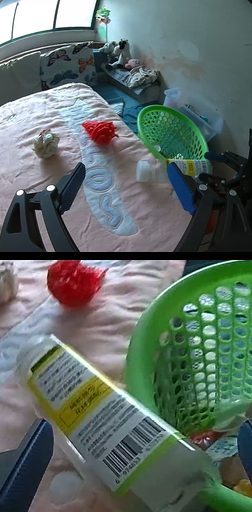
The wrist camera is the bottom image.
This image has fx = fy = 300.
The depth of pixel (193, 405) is 38 centimetres.
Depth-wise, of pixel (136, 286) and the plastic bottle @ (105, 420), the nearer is the plastic bottle @ (105, 420).
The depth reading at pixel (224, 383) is 39 centimetres.
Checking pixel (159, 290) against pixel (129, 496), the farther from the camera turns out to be pixel (159, 290).
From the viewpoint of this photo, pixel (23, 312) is 33 centimetres away.
